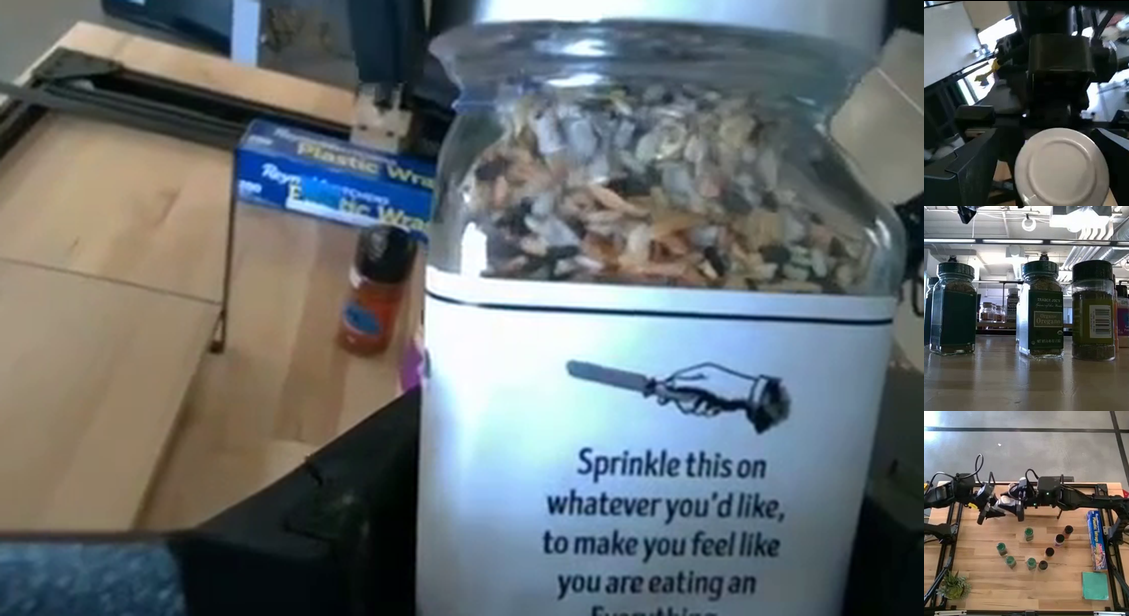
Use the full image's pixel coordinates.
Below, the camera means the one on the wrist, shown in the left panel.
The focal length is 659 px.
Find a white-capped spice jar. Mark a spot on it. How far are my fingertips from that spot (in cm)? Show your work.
Where the fingertips would meet: at (569, 405), depth ≈ 11.0 cm
White-capped spice jar: at (657, 368), depth ≈ 5.5 cm
Forward = object depth - fingertip depth = 5.5 - 11.0 = -5.5 cm
Right of the fingertips ≈ 0.2 cm
Down from the fingertips ≈ -1.3 cm
Total distance = sqrt(forward^2 + right^2 + down^2) = sqrt((-5.5)^2 + 0.2^2 + (-1.3)^2) = 5.7 cm
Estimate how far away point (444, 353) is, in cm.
6.1
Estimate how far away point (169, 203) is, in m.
0.592
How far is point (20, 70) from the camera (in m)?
2.020
